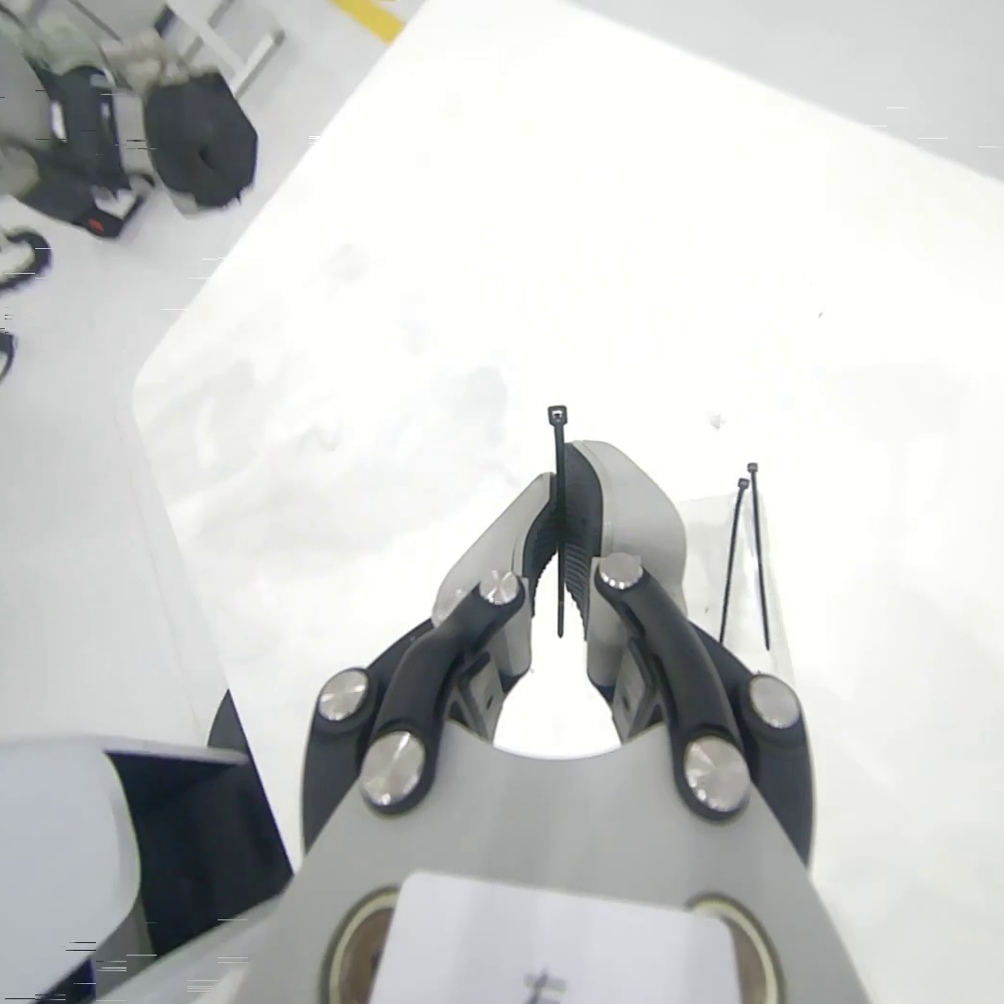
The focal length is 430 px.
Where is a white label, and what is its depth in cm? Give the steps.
Position in the image: (465, 939)
Opposite edges: (388, 937), (730, 937)
Apparent span = 730 - 388 = 342 px
Actual span ~ 3.5 cm
Distance = focal length * actual span / apparent span = 430 * 3.5 / 342 = 4.4 cm
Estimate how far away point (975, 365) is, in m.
0.205
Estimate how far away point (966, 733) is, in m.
0.181
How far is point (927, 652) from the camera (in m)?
0.191
